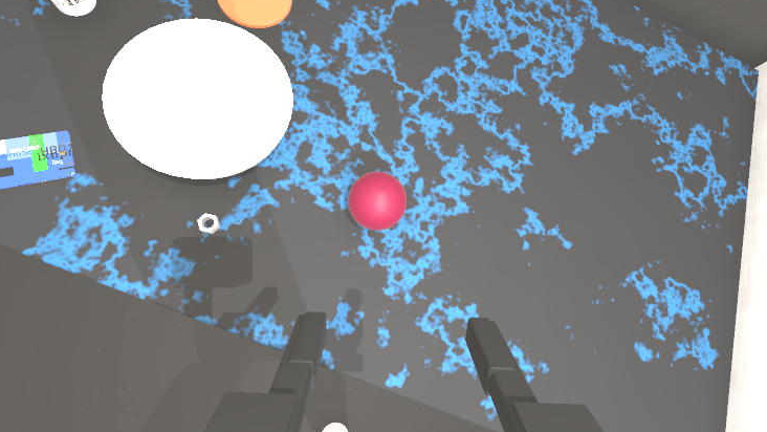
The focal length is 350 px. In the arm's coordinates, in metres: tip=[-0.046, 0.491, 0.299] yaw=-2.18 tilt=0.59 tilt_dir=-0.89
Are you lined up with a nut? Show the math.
Nut: pixel (204, 219)
Going straight down, the gripper lands at: (340, 316)
Offset right in the picture ~ -0.157 m
Offset up in the picture ~ 0.100 m
Picture right, in the arm's axes = (cos(yaw), sin(yaw)) = (cos(-2.18), sin(-2.18)) = (-0.572, -0.820)
Picture up, in the arm's axes = (-sin(yaw), cos(yaw)) = (0.820, -0.572)
Move = offset right * picture right + offset up * picture up = -0.157 * (-0.572, -0.820) + 0.100 * (0.820, -0.572) = (0.172, 0.072) m
Target = tip + move = (-0.046, 0.491) + (0.172, 0.072) = (0.126, 0.563) m
Distance to move = sqrt(0.172**2 + 0.072**2) = 0.186 m
Lined up (within 0.02 m)? 0.186 >= 0.02, so no
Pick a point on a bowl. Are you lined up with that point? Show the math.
Bowl: pixel (197, 99)
Going straight down, the gripper lands at: (340, 316)
Offset right in the picture ~ -0.183 m
Offset up in the picture ~ 0.247 m
Picture right, in the arm's axes = (cos(yaw), sin(yaw)) = (cos(-2.18), sin(-2.18)) = (-0.572, -0.820)
Picture up, in the arm's axes = (-sin(yaw), cos(yaw)) = (0.820, -0.572)
Move = offset right * picture right + offset up * picture up = -0.183 * (-0.572, -0.820) + 0.247 * (0.820, -0.572) = (0.307, 0.009) m
Target = tip + move = (-0.046, 0.491) + (0.307, 0.009) = (0.261, 0.500) m
Distance to move = sqrt(0.307**2 + 0.009**2) = 0.307 m
Lined up (within 0.02 m)? 0.307 >= 0.02, so no
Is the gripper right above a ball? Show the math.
Ball: pixel (377, 200)
Going straight down, the gripper lands at: (340, 316)
Offset right in the picture ~ 0.026 m
Offset up in the picture ~ 0.120 m
Picture right, in the arm's axes = (cos(yaw), sin(yaw)) = (cos(-2.18), sin(-2.18)) = (-0.572, -0.820)
Picture up, in the arm's axes = (-sin(yaw), cos(yaw)) = (0.820, -0.572)
Move = offset right * picture right + offset up * picture up = 0.026 * (-0.572, -0.820) + 0.120 * (0.820, -0.572) = (0.084, -0.090) m
Target = tip + move = (-0.046, 0.491) + (0.084, -0.090) = (0.038, 0.401) m
Distance to move = sqrt(0.084**2 + (-0.090)**2) = 0.123 m
Lined up (within 0.02 m)? 0.123 >= 0.02, so no
